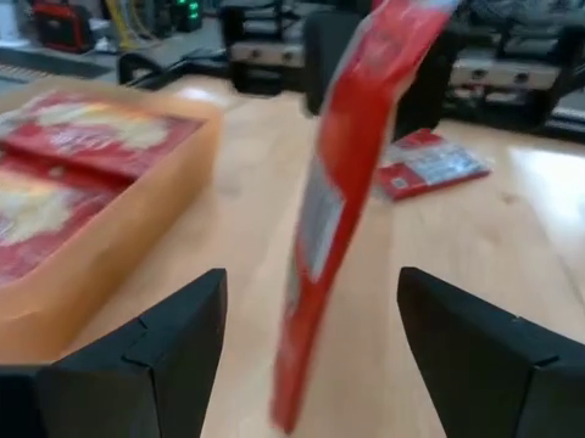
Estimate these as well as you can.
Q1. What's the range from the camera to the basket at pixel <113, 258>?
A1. 23.9 cm.

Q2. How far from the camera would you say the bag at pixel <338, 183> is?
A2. 10.4 cm.

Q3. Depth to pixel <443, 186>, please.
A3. 41.5 cm.

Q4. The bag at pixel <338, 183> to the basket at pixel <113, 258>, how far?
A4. 18.5 cm.

